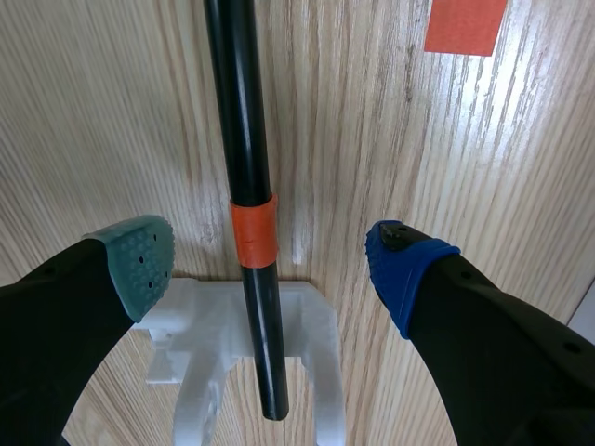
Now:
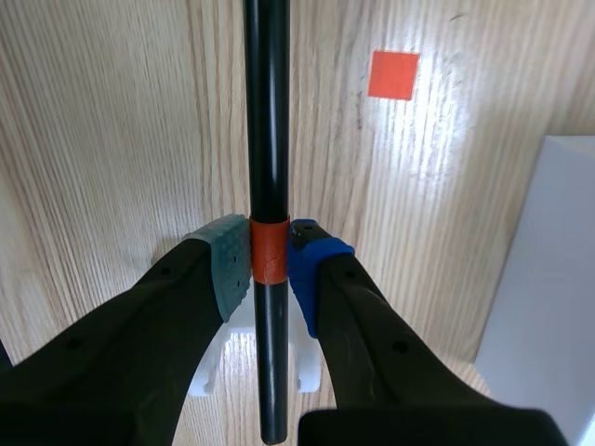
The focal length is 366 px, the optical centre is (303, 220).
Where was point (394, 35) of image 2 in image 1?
out of view
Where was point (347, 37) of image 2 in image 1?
out of view
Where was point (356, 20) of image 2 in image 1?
out of view
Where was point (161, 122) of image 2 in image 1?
[124, 100]
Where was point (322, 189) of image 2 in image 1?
[352, 184]
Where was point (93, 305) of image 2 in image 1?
hidden
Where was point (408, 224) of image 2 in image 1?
[469, 228]
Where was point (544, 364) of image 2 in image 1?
out of view
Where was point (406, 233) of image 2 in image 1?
[465, 239]
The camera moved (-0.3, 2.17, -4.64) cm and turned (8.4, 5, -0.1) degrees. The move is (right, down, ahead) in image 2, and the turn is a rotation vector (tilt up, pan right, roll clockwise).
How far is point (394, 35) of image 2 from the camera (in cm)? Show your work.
In image 1: out of view, so can't triangulate
Depth by eye ≈ 14.8 cm
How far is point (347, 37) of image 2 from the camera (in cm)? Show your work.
In image 1: out of view, so can't triangulate
Depth by eye ≈ 14.7 cm
